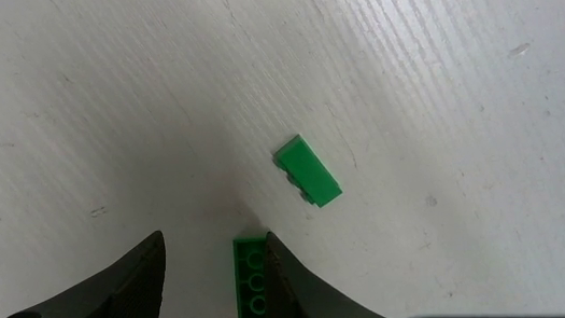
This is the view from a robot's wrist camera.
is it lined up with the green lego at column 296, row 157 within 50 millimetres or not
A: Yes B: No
A
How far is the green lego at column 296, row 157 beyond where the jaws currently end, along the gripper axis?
17 millimetres
